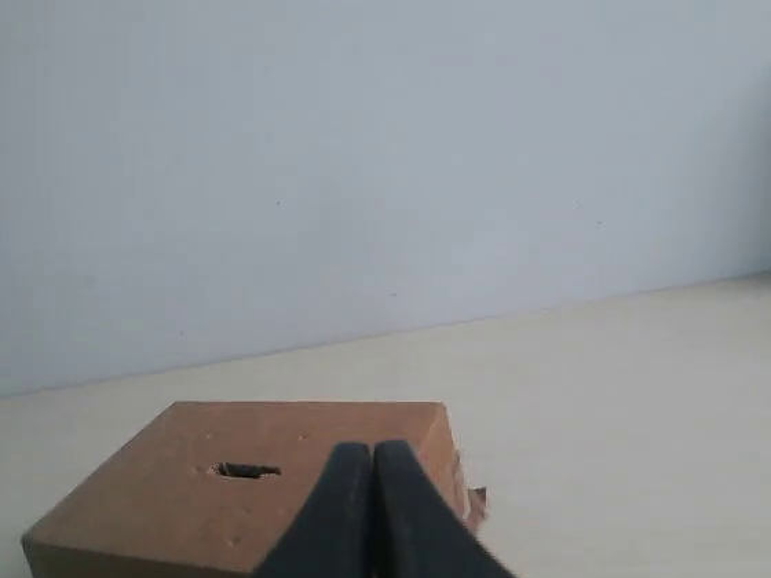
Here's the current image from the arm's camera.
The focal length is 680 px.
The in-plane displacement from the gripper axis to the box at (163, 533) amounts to 4 inches to the left and 6 inches down.
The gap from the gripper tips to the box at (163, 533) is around 10 inches.
